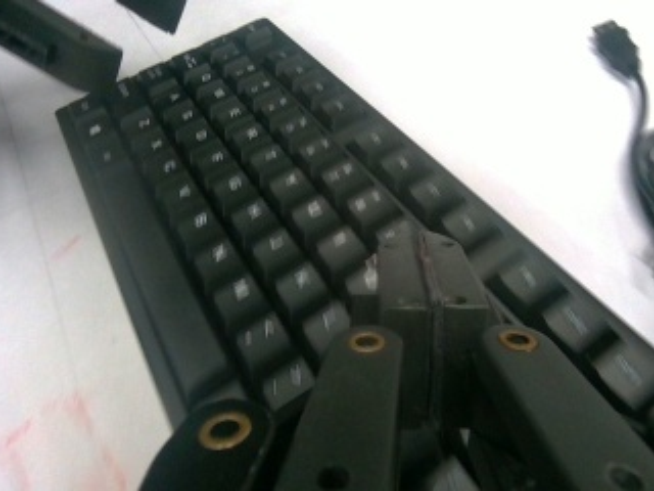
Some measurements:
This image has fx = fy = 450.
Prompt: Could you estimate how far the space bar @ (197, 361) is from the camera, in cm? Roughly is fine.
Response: Looks like 14 cm.

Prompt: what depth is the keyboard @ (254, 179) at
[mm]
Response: It's roughly 185 mm from the lens.

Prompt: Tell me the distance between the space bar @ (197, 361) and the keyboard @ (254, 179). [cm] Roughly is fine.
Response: That's roughly 8 cm.

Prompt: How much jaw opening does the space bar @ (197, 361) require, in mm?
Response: I'd say 17 mm.

